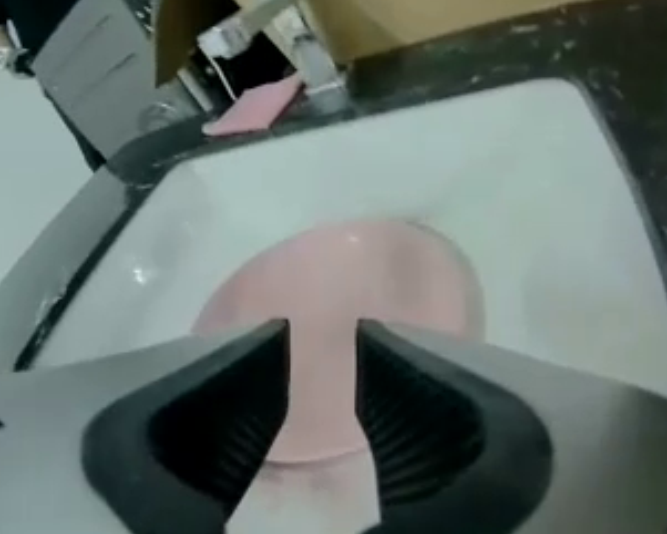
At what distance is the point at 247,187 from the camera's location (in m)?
0.279

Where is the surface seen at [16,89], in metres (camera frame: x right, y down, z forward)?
(-1.842, -0.863, 1.267)

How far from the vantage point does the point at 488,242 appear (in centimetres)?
15.3

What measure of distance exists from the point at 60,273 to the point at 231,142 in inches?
9.92

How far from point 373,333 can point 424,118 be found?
0.591 feet

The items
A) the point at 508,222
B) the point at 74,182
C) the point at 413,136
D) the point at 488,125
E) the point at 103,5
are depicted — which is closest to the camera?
the point at 508,222

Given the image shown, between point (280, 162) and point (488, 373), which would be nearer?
point (488, 373)

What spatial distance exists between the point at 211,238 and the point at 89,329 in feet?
0.460

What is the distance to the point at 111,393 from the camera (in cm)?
6.4

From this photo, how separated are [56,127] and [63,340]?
2.090 m

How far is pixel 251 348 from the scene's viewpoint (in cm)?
9.6

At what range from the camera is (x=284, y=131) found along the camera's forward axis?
0.980 ft

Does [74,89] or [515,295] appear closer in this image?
[515,295]

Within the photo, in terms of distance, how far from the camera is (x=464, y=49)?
9.41 inches

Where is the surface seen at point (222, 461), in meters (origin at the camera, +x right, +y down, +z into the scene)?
(-0.029, 0.054, 0.088)

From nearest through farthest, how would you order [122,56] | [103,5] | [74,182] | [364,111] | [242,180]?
[364,111]
[242,180]
[103,5]
[122,56]
[74,182]

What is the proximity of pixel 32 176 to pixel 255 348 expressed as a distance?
7.358ft

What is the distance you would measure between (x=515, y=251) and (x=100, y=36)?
0.794m

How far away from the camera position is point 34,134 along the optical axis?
56.18 inches

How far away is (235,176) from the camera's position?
0.977 ft

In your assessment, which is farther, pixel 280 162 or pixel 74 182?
pixel 74 182

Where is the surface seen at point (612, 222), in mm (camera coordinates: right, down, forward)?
(118, -11, 120)

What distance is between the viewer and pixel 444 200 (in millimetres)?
177
